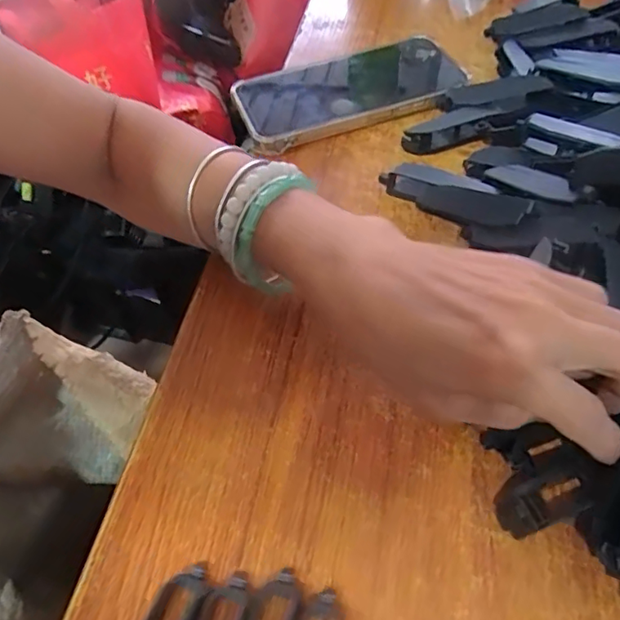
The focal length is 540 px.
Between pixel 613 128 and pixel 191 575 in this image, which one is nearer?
pixel 191 575

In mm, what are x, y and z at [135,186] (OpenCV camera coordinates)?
(-97, -68, 297)

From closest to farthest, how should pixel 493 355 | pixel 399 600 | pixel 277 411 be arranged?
pixel 493 355 < pixel 399 600 < pixel 277 411

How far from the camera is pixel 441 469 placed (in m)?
0.243

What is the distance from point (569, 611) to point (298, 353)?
0.528 feet

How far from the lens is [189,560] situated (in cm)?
22.4

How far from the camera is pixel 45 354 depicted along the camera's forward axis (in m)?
0.317

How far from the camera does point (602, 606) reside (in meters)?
0.209

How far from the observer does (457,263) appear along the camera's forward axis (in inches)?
8.42

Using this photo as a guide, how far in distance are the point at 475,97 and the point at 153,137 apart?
224 millimetres

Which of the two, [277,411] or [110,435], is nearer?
[277,411]

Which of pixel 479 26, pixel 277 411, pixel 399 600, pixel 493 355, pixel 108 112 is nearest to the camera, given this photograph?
pixel 493 355

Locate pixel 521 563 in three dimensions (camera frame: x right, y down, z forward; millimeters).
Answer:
(87, 104, 219)

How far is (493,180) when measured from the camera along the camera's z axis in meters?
0.331

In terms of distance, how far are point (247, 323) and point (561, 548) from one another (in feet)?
0.592

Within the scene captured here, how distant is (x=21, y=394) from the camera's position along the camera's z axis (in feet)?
1.307

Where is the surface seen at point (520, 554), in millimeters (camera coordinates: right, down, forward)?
(87, 101, 221)

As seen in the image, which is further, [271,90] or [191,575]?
[271,90]

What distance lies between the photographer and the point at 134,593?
0.217 metres

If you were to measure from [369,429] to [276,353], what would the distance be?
6.3 centimetres

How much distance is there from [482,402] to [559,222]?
4.77 inches

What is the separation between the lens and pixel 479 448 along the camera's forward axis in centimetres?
24.8

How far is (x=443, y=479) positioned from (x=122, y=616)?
146 millimetres
